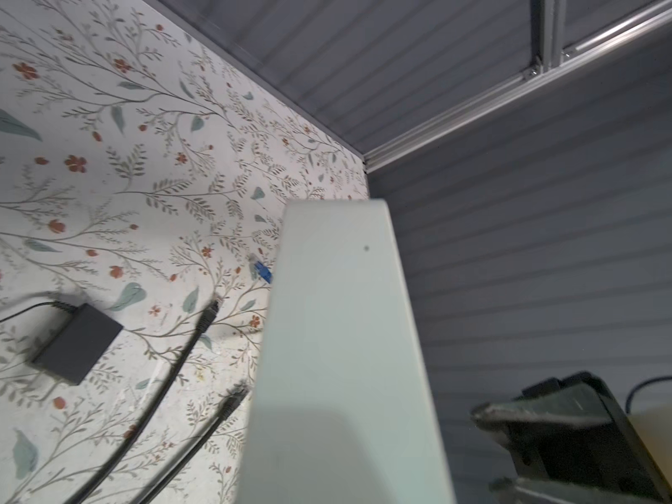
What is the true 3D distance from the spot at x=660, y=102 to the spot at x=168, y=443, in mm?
It comes to 909 mm.
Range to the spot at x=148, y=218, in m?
It's about 0.300 m away.
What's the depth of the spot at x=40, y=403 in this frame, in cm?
Estimated at 20.8 cm.
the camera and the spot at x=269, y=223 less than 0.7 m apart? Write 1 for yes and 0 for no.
1
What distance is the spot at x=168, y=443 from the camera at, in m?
Around 0.267 m.
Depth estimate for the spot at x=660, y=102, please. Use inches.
Looks like 20.9 in.
